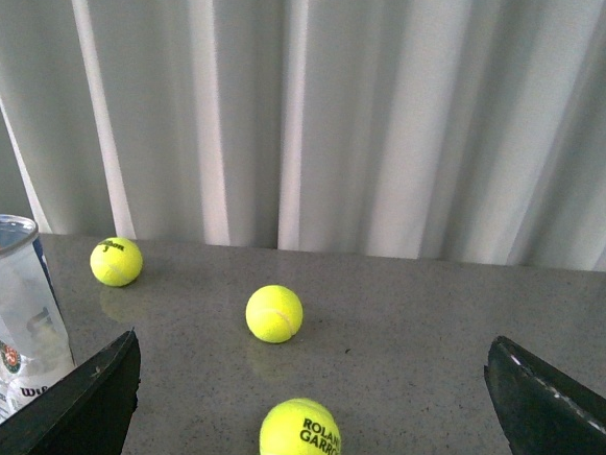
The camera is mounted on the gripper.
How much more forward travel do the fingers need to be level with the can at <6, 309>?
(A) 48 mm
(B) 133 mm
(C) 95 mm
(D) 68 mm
(B)
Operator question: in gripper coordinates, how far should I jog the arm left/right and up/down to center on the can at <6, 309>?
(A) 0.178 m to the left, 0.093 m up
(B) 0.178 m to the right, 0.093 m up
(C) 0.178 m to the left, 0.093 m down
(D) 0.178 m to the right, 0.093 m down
(C)
